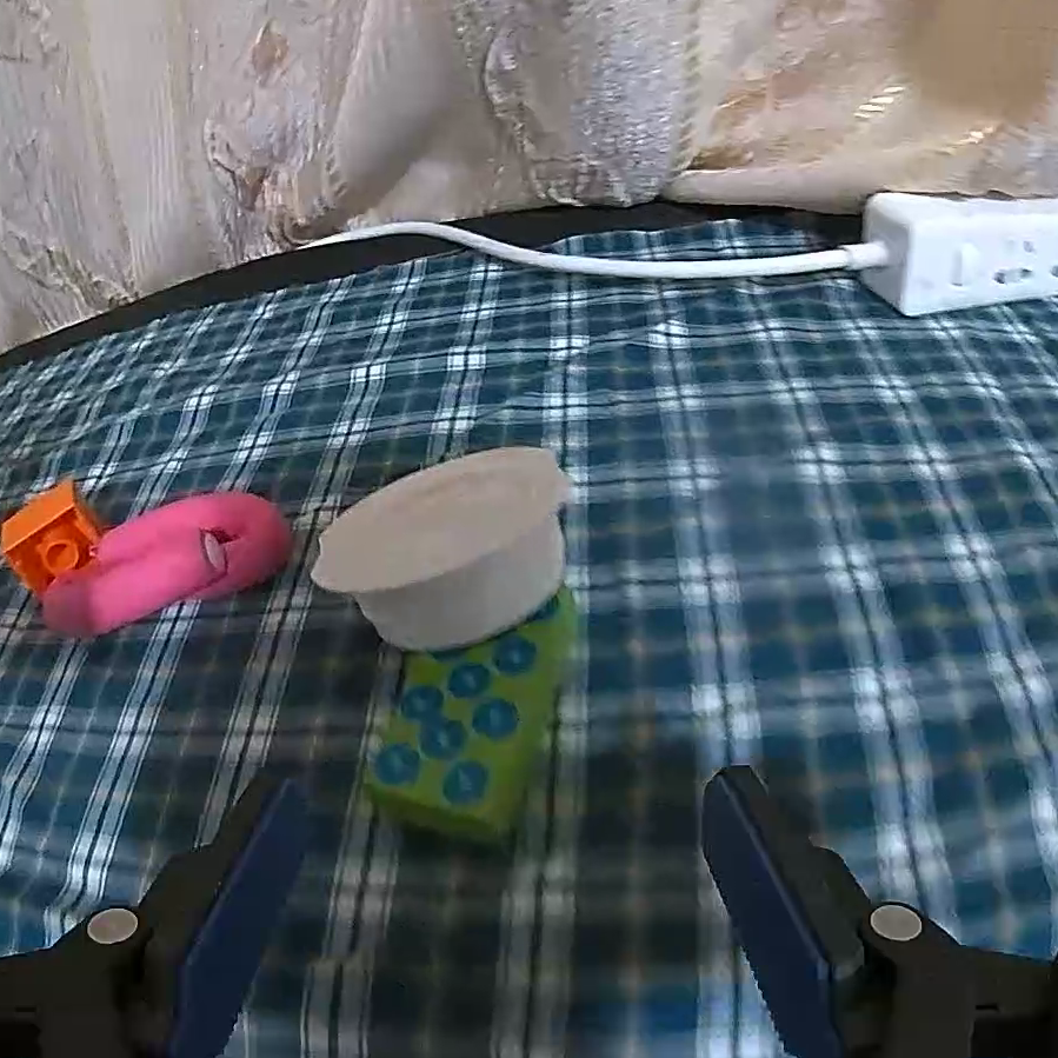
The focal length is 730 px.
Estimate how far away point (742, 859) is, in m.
0.09
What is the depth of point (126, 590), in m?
0.18
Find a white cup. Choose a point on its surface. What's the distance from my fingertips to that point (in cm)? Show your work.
Where the fingertips would meet: at (515, 788), depth: about 12.9 cm
White cup: at (453, 546), depth: about 15.2 cm
Ahead = object depth - fingertip depth = 15.2 - 12.9 = 2.3 cm
Right of the fingertips: about -1.3 cm
Down from the fingertips: about -4.5 cm
Distance = sqrt(ahead^2 + right^2 + down^2) = sqrt(2.3^2 + (-1.3)^2 + (-4.5)^2) = 5.2 cm
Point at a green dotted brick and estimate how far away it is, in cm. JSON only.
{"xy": [477, 720], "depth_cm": 14.7}
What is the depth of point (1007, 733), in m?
0.13
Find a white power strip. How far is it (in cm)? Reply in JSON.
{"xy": [1018, 264], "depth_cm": 22.8}
